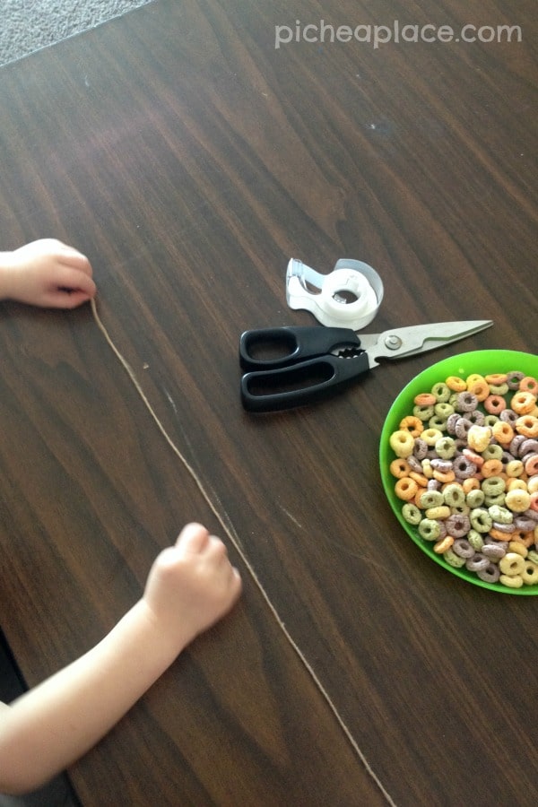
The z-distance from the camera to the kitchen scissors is 75.1 cm.
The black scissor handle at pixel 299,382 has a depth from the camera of 76.5 cm.
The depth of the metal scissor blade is 77.0 cm.
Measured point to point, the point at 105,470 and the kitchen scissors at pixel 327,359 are 19.1 cm apart.
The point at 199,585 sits 67.8 cm from the camera.
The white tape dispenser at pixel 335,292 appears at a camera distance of 78.5 cm.
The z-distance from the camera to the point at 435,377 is 75.8 cm.
